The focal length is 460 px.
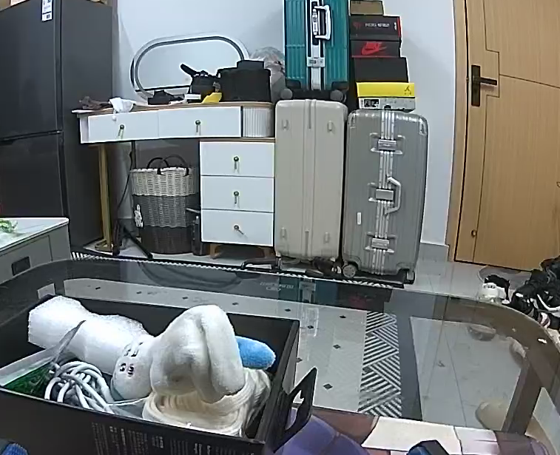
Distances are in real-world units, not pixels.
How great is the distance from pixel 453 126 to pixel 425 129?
0.555 meters

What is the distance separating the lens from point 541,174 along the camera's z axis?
2.179 m

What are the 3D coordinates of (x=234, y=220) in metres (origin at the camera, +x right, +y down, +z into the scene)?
(-0.210, -0.035, 2.106)

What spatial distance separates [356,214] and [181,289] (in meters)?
1.437

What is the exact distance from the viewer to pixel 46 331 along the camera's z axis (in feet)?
0.814

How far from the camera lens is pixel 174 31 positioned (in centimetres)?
237.4

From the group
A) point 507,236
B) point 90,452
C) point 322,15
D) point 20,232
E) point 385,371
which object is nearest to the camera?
point 90,452

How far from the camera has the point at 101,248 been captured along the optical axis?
231.9 centimetres

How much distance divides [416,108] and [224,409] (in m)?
2.312

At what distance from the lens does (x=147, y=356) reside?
0.691 ft

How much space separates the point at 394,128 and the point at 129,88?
5.024ft

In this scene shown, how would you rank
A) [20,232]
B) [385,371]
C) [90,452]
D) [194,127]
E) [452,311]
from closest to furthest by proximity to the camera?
[90,452], [385,371], [452,311], [20,232], [194,127]

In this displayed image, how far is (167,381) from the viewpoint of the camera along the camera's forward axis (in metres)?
0.192

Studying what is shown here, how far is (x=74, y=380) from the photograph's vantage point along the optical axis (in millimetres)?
219

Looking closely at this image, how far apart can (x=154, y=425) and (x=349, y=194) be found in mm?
1843

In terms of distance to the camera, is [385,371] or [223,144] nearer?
[385,371]

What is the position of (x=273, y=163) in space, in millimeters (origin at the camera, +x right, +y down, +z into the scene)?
(-25, -283, 2013)

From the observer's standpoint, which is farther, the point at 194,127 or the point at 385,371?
the point at 194,127

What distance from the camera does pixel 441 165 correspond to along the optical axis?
2313 millimetres

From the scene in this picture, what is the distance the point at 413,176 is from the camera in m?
1.857

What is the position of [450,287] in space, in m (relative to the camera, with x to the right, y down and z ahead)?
(0.780, 0.242, 1.952)

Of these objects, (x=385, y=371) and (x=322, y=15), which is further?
(x=322, y=15)

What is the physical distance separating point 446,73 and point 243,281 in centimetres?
206.5
